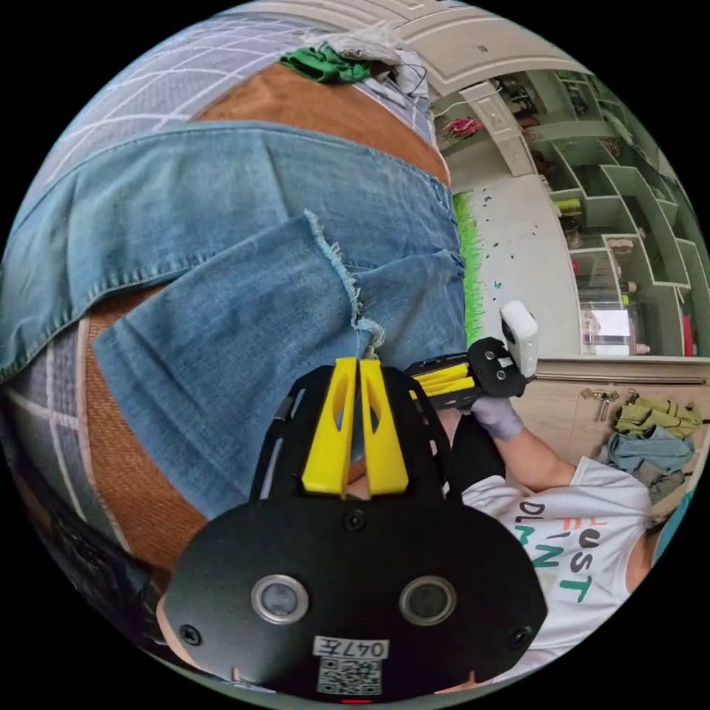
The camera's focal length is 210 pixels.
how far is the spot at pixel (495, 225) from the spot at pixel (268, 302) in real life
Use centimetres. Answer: 251.1 centimetres.
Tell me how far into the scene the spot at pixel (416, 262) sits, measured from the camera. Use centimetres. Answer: 44.0 centimetres.
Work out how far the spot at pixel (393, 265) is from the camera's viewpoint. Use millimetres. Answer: 397 millimetres.
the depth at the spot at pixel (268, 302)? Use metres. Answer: 0.254 metres.
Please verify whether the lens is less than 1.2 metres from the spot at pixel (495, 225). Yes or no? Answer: No.
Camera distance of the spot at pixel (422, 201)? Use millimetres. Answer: 508 millimetres.
